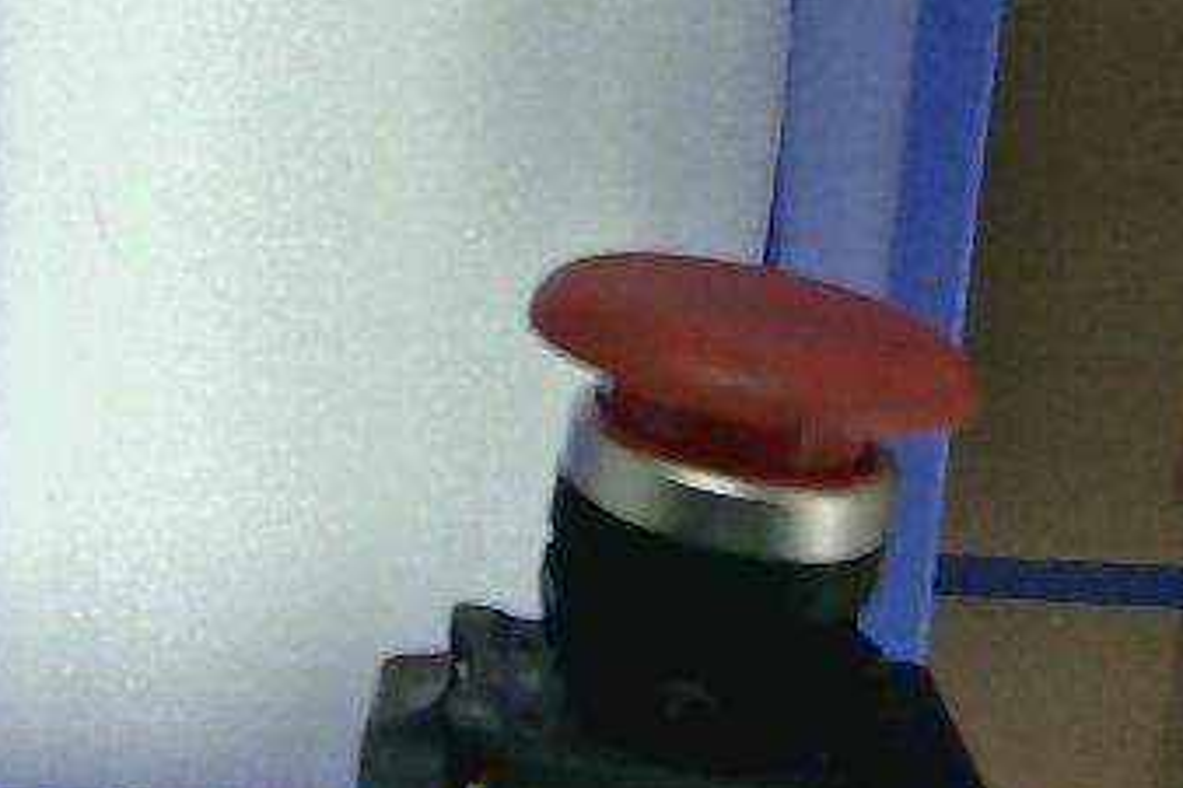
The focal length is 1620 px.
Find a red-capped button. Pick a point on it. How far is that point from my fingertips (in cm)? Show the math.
Where the fingertips would meet: at (677, 753), depth ≈ 16.0 cm
Red-capped button: at (747, 372), depth ≈ 15.0 cm
Ahead = object depth − fingertip depth = 15.0 − 16.0 = -1.0 cm
Right of the fingertips ≈ 0.6 cm
Down from the fingertips ≈ -3.9 cm
Total distance = √(ahead² + right² + down²) = √((-1.0)² + 0.6² + (-3.9)²) = 4.1 cm
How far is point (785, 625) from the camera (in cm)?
14.5
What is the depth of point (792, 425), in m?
0.150
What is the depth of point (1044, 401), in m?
0.372
